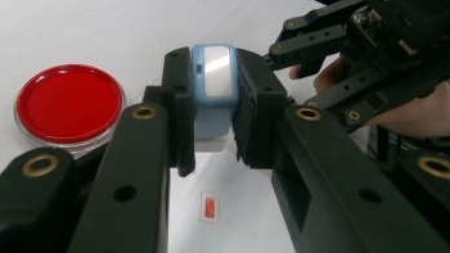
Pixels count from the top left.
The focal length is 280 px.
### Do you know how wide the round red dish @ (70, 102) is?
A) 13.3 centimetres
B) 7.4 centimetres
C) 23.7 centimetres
B)

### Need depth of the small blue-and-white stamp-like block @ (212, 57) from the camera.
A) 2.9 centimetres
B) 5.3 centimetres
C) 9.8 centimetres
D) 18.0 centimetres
C)

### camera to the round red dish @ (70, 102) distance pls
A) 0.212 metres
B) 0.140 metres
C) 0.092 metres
A)

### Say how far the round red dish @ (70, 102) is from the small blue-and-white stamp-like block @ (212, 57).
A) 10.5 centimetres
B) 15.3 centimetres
B)

